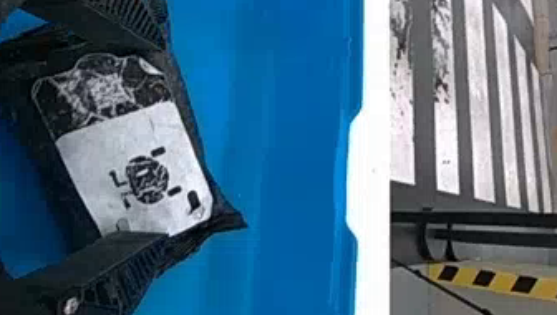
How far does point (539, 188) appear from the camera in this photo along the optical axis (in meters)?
4.618

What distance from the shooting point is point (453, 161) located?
2610 mm

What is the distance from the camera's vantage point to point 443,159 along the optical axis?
2.480 metres

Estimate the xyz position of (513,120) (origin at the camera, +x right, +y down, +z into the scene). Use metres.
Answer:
(2.678, -0.426, 3.965)

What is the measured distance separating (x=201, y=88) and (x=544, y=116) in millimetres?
6665

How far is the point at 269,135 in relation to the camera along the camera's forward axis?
280mm

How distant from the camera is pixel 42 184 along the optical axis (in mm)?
180

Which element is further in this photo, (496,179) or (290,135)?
(496,179)

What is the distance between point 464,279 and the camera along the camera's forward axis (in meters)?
2.020

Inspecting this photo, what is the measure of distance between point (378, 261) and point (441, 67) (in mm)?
2609

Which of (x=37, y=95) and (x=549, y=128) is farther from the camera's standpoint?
(x=549, y=128)

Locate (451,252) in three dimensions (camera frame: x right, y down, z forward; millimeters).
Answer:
(1129, 620, 2320)

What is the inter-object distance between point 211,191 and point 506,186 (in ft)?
13.388

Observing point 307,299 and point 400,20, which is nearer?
point 307,299

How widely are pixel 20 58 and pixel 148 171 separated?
0.246ft

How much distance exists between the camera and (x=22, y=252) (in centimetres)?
17.6

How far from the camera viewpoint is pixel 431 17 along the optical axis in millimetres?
2552

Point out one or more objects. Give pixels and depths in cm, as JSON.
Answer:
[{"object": "lone packet", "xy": [135, 168], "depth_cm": 17.9}]
